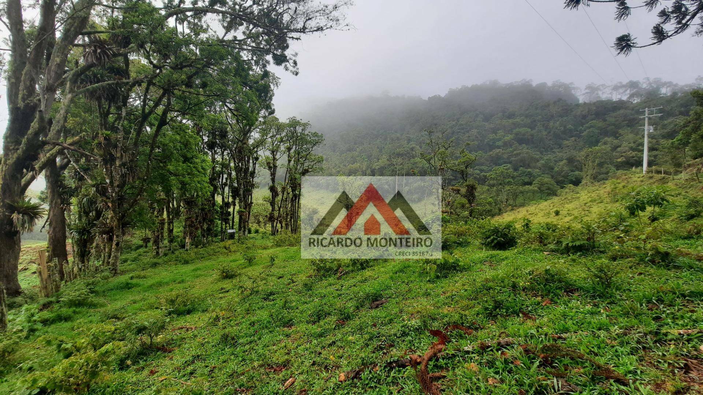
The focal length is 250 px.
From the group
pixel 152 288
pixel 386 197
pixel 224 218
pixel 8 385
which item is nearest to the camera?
pixel 8 385

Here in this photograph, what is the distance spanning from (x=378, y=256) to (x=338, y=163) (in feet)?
189

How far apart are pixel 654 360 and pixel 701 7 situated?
736 centimetres

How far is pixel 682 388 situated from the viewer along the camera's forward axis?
6.08 ft

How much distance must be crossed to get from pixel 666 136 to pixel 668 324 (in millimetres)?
57498

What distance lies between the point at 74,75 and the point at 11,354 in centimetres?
1122

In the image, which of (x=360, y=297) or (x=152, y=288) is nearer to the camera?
(x=360, y=297)

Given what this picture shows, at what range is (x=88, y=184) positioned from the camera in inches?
477

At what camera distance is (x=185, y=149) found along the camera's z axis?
15.6 metres

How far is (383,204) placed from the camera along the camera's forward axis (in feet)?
49.9

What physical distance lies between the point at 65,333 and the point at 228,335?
423cm

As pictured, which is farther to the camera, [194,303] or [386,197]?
[386,197]

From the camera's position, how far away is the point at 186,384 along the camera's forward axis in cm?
323

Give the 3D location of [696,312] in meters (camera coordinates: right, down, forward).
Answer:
(3.48, 1.16, 2.52)

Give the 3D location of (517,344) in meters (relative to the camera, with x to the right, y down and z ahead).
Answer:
(1.76, 1.56, 2.66)

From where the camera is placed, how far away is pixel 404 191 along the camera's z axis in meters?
42.7

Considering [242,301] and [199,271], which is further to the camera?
[199,271]

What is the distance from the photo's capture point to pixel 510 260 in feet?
18.1

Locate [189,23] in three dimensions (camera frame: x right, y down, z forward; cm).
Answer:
(-779, -837, 1206)

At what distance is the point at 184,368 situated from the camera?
145 inches

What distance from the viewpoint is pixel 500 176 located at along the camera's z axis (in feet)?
116

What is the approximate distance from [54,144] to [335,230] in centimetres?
1143

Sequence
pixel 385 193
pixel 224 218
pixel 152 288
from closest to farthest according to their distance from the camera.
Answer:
pixel 152 288 < pixel 224 218 < pixel 385 193
